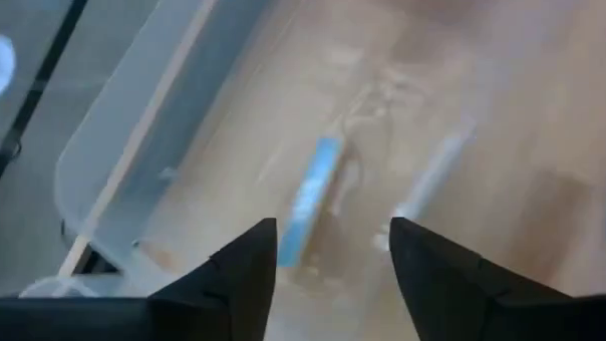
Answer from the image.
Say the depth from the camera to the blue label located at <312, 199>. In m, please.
0.20 metres
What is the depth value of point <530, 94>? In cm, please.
18 centimetres
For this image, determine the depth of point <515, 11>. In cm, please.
19 centimetres
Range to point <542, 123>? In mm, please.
177 millimetres
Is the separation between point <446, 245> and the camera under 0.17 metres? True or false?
True
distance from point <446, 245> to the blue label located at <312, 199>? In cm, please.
12 centimetres
